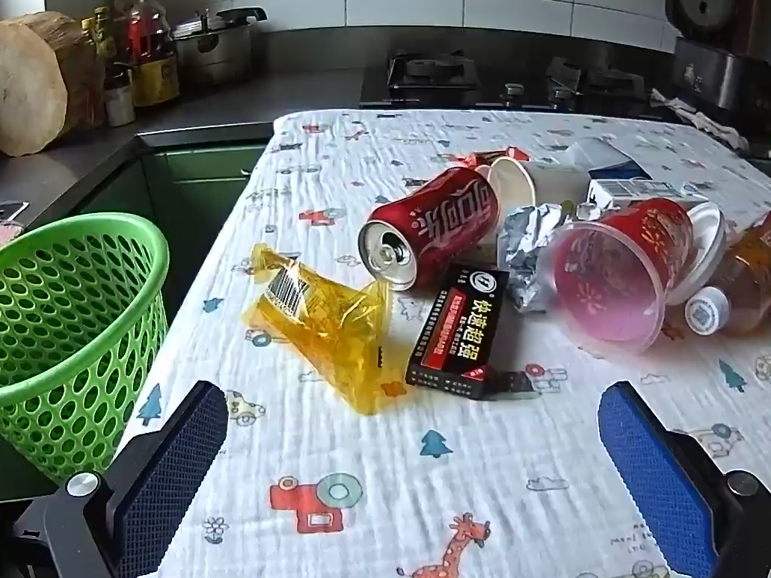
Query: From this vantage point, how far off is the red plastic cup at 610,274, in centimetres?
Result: roughly 32.5 cm
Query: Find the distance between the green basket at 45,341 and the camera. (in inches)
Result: roughly 16.1 in
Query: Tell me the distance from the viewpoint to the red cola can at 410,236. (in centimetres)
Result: roughly 30.5 cm
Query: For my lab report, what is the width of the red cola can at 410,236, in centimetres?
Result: roughly 5.4 cm
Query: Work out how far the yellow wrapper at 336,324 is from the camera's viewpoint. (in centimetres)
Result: roughly 23.9 cm
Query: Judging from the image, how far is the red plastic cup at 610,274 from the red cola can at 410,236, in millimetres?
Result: roughly 153 mm
